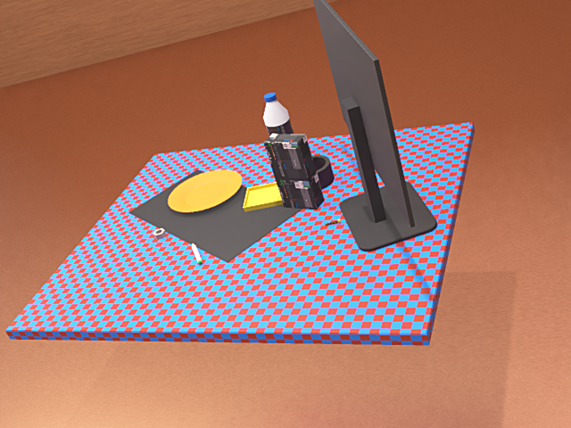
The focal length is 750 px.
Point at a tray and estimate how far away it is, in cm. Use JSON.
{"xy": [262, 197], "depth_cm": 183.7}
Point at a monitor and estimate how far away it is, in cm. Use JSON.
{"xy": [370, 143], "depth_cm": 148.5}
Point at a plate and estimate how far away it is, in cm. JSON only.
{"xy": [204, 191], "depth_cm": 194.5}
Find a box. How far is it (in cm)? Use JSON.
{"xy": [294, 170], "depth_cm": 168.7}
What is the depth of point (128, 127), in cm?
423.5
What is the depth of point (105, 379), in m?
2.414
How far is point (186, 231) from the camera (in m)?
1.804
